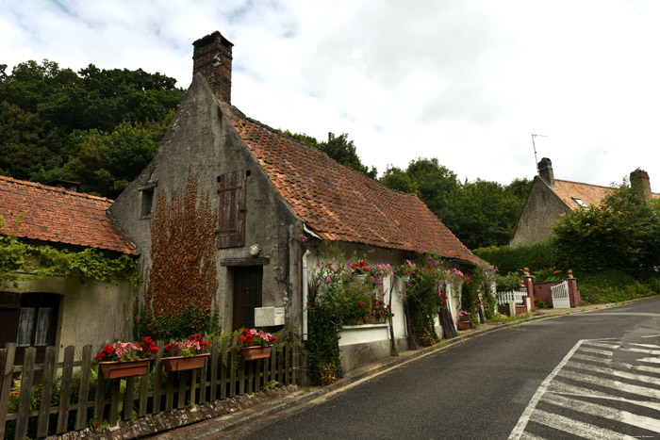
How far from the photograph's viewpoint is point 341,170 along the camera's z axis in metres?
15.0

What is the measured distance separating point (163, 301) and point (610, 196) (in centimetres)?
2629

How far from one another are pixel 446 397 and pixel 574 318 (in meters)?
13.0

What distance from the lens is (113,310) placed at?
37.7 feet

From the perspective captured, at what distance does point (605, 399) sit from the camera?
657 cm

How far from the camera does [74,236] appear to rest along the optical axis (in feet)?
35.9

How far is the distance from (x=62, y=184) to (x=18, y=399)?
10380mm

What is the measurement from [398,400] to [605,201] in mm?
24828

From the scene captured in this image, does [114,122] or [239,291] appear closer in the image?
[239,291]

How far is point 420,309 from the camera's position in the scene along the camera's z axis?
1202 centimetres

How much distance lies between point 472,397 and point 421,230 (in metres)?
9.48

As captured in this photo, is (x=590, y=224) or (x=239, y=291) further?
(x=590, y=224)

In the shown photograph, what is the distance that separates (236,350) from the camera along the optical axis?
7039 millimetres

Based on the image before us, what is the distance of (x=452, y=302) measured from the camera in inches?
592

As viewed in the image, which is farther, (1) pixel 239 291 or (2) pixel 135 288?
(2) pixel 135 288

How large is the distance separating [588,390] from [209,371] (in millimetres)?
6408

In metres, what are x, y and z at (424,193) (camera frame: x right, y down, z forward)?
(9.74, -2.71, 42.72)

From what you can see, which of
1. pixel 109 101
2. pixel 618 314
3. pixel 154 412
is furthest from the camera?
pixel 109 101

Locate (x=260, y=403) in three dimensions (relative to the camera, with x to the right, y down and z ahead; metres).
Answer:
(-1.18, 3.12, 7.05)

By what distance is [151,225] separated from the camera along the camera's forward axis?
12.0m

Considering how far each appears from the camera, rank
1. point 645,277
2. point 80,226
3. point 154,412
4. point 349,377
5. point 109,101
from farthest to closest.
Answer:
1. point 109,101
2. point 645,277
3. point 80,226
4. point 349,377
5. point 154,412

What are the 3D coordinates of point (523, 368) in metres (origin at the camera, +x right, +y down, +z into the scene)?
(4.02, 3.09, 8.62)

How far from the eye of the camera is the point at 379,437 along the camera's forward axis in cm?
533
